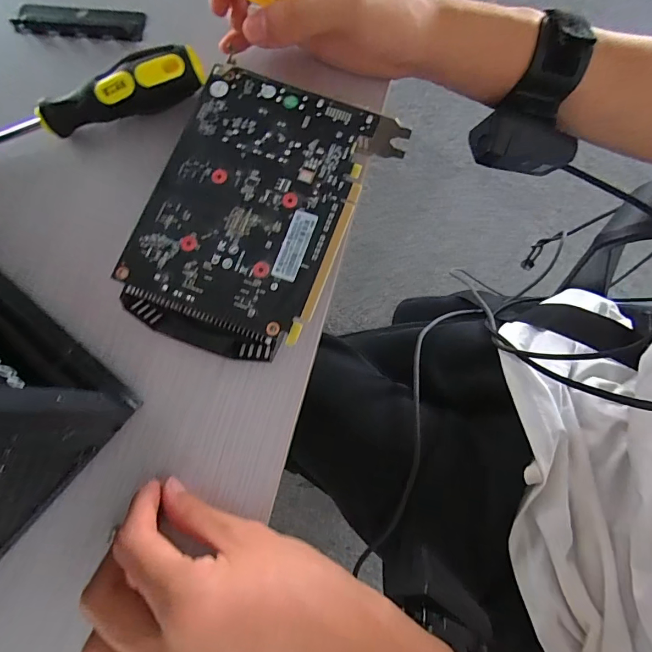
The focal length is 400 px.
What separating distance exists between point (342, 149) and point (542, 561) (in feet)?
1.104

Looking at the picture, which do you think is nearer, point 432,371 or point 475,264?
point 432,371

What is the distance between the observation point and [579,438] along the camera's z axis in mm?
327

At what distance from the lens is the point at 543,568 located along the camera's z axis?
313 millimetres

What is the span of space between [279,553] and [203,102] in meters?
0.253

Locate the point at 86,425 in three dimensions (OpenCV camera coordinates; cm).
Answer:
(-12.7, 5.3, 21.3)

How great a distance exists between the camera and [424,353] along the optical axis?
427 mm

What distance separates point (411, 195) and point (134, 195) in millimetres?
947

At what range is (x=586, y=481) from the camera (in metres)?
0.320

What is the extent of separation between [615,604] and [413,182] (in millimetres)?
1022

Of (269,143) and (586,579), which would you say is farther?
(586,579)

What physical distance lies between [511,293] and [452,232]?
0.223 meters

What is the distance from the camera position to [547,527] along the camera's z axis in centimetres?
31.2

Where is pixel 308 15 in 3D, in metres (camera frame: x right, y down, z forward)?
(-0.010, -0.169, 0.219)

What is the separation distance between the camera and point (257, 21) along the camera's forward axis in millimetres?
226

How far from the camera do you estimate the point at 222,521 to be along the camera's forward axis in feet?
0.689

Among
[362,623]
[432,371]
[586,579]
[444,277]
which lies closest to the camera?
[362,623]

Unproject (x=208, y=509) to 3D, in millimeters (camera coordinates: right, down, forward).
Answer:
(-63, 99, 217)

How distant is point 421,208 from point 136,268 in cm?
99.8

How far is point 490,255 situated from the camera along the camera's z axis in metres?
1.067

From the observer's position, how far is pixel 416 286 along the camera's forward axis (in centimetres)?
105.3

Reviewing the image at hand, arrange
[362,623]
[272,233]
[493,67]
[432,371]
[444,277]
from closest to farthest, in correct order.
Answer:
[362,623]
[272,233]
[493,67]
[432,371]
[444,277]
